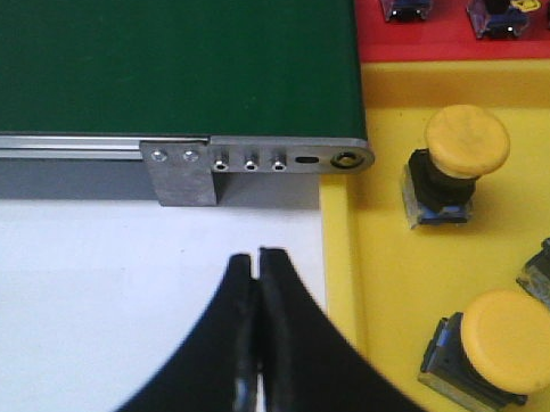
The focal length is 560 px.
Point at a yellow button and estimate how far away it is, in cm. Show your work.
Pixel: (511, 335)
Endpoints: (480, 374), (545, 308)
Size in the image = sqrt((545 - 480)**2 + (374 - 308)**2) = 93 px
Actual size ~ 3.7 cm
Distance = focal length * actual size / size in the image = 560 * 3.7 / 93 = 22.3 cm
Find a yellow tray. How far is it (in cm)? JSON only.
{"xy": [397, 278], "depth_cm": 30.3}
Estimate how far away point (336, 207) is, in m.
0.294
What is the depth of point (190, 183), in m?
0.303
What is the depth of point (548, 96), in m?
0.353
